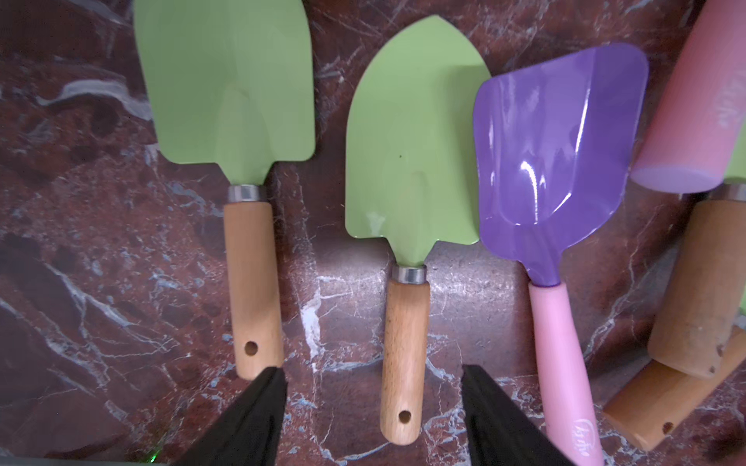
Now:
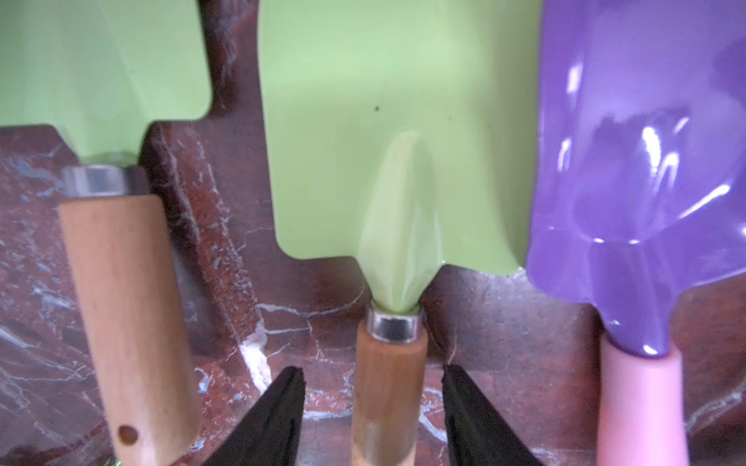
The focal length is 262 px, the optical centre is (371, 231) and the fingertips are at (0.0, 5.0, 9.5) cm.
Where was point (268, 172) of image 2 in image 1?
[343, 187]
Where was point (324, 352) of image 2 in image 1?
[360, 310]
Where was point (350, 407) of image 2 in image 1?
[375, 355]
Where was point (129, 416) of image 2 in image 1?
[254, 335]
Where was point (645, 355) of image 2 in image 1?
[547, 285]
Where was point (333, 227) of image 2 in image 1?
[377, 219]
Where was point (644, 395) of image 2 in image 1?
[549, 309]
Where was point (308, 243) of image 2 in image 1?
[363, 228]
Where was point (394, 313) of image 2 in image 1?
[411, 266]
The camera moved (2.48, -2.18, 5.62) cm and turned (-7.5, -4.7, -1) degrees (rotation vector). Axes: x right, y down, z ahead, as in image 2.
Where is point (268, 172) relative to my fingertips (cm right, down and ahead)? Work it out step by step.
Same point in image 1: (343, 187)
Lens distortion: small
Corrected for the turn = (343, 187) rotated by (7.5, 4.7, 1) degrees = (365, 151)
Disparity in x = 365 - 268 = 97 px
Pixels from centre = 365 - 371 = -6 px
Depth = (focal length × move right - pixels from centre × move ahead) / disparity = (262 × 2.48 - (-6) × 5.62) / 97 = (649.76 - (-33.72)) / 97 = 683.48 / 97 = 7.0 cm
Right of the camera = (x - centre x) × depth / focal length = (268 - 371) × 7.0 / 262 = -2.8 cm
Down from the camera = (y - centre y) × depth / focal length = (172 - 231) × 7.0 / 262 = -1.6 cm
Offset = (right, down, depth) - fingertips = (-2.8, -1.6, 7.0) - (0.0, 5.0, 9.5) = (-2.8, -6.6, -2.5) cm
If I closed now, would that point be between the fingertips? no
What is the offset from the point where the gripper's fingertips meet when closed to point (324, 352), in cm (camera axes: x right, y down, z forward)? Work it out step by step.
Same point in image 1: (360, 310)
Lens distortion: small
Corrected for the turn = (360, 310) rotated by (7.5, 4.7, 1) degrees = (380, 274)
Disparity in y = 274 - 352 = -78 px
Pixels from centre = 274 - 231 = 43 px
Depth = (focal length × move down - pixels from centre × move ahead) / disparity = (262 × (-2.18) - 43 × 5.62) / (-78) = (-571.16 - 241.66) / (-78) = -812.82 / (-78) = 10.4 cm
Right of the camera ≈ -1.9 cm
Down from the camera ≈ 4.5 cm
Offset = (right, down, depth) - fingertips = (-1.9, 4.5, 10.4) - (0.0, 5.0, 9.5) = (-1.9, -0.5, 0.9) cm
If I closed now, would that point be between the fingertips? maybe
